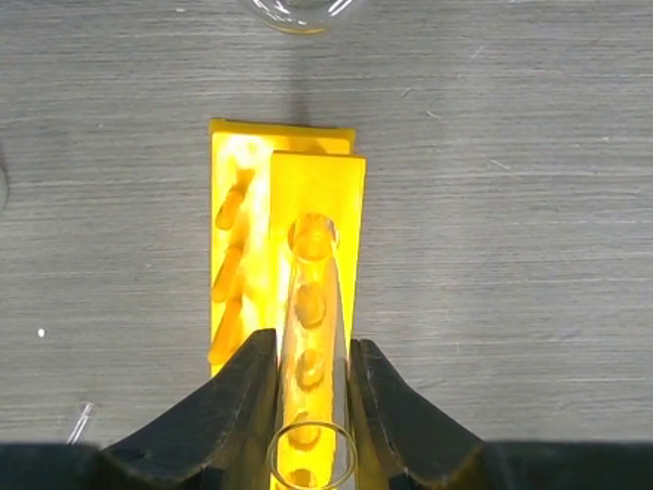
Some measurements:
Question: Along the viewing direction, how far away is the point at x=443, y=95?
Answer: 0.320 m from the camera.

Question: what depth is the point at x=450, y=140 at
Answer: The depth is 0.326 m.

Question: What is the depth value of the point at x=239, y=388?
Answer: The point at x=239, y=388 sits about 0.104 m away.

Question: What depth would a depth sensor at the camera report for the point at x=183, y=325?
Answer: Its depth is about 0.352 m.

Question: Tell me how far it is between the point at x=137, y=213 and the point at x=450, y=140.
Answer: About 0.181 m apart.

